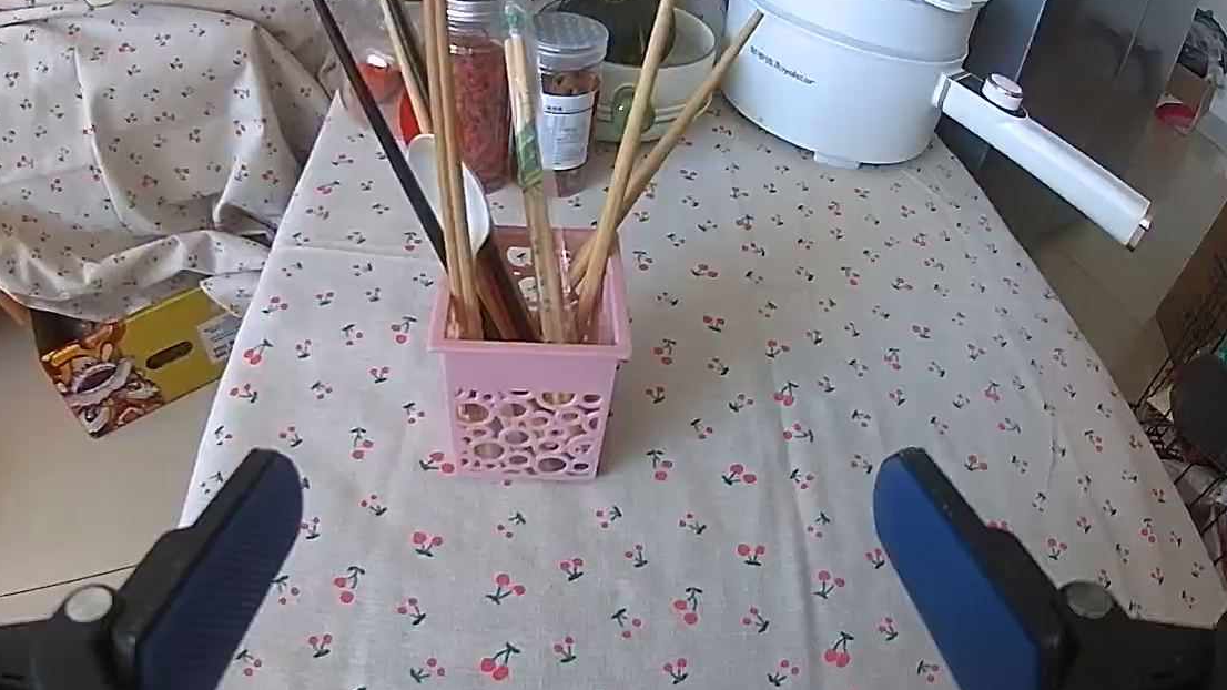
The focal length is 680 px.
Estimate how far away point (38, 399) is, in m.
0.622
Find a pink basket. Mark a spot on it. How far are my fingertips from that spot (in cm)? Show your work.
Where the fingertips would meet: pixel (583, 441), depth ≈ 13.1 cm
Pink basket: pixel (525, 405), depth ≈ 27.8 cm
Ahead = object depth − fingertip depth = 27.8 − 13.1 = 14.7 cm
Right of the fingertips ≈ -2.4 cm
Down from the fingertips ≈ 2.4 cm
Distance = √(ahead² + right² + down²) = √(14.7² + (-2.4)² + 2.4²) = 15.1 cm
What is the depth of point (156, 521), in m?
0.554
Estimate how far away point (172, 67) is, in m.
0.498
